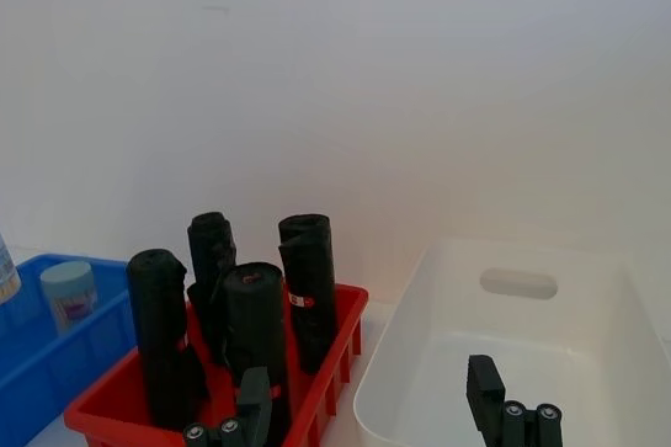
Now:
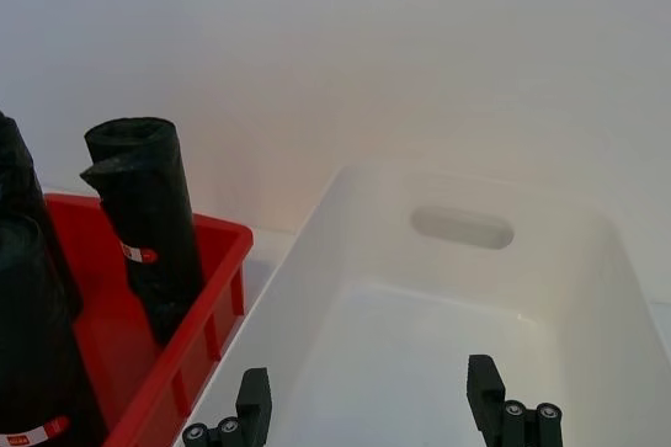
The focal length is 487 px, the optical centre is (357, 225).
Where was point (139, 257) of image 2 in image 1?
[302, 303]
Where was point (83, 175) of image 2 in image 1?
[279, 247]
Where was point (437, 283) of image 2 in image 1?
[504, 330]
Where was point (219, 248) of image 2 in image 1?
[348, 303]
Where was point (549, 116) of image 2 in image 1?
[574, 201]
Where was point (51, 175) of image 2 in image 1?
hidden
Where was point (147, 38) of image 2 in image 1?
[289, 168]
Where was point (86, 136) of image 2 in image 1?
[279, 224]
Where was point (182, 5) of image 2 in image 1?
[315, 145]
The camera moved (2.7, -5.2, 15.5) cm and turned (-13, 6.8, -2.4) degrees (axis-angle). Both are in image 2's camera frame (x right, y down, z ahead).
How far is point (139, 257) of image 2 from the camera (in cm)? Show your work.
Same point in image 1: (302, 303)
Lens distortion: small
Without the rotation = (302, 303) rotated by (13, -6.8, 2.4) degrees = (242, 189)
Parallax in x = 242 - 139 = 103 px
Pixels from centre = 242 - 357 = -115 px
Depth = (focal length * move right - pixels from centre * move ahead) / parallax = (487 * 2.7 - (-115) * 15.5) / 103 = (1314.9 - (-1782.5)) / 103 = 3097.4 / 103 = 30.1 cm
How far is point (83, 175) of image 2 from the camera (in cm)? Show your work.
Same point in image 1: (279, 247)
Lens distortion: small
Without the rotation = (279, 247) rotated by (13, -6.8, 2.4) degrees = (218, 130)
Parallax in x = 218 - 83 = 135 px
Pixels from centre = 218 - 357 = -139 px
Depth = (focal length * move right - pixels from centre * move ahead) / parallax = (487 * 2.7 - (-139) * 15.5) / 135 = (1314.9 - (-2154.5)) / 135 = 3469.4 / 135 = 25.7 cm
